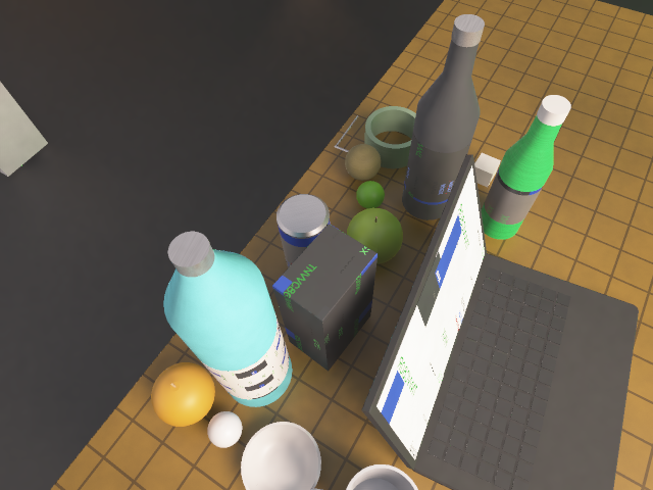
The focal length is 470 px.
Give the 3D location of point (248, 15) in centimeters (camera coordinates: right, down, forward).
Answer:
(-35.7, -104.8, 216.1)

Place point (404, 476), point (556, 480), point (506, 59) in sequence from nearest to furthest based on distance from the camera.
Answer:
1. point (404, 476)
2. point (556, 480)
3. point (506, 59)

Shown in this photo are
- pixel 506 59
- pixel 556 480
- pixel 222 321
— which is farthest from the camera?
pixel 506 59

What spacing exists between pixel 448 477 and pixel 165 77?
74.98 inches

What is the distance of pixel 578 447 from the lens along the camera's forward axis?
21.13 inches

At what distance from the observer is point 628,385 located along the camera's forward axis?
57.1 centimetres

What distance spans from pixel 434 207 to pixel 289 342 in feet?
0.930

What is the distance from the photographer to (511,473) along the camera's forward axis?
1.722ft

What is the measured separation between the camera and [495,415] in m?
0.557

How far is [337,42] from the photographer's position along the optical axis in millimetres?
2039

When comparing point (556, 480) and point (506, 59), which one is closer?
point (556, 480)

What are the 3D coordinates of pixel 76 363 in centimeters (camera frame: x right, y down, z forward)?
(-71.2, 33.8, 134.2)

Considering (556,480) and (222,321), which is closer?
(222,321)

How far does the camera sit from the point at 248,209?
62.90 inches

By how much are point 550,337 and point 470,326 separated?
3.91 inches

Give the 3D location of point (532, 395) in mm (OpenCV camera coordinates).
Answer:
(247, 181, 568)

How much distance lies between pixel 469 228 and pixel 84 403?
46.67 inches

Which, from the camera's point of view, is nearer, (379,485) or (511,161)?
(379,485)

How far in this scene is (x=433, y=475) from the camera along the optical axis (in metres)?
0.528

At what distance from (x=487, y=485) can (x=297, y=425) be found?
0.721 feet

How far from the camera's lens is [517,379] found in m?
0.577

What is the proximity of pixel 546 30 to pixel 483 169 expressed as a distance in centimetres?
42.9

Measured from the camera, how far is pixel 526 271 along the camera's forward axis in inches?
25.74
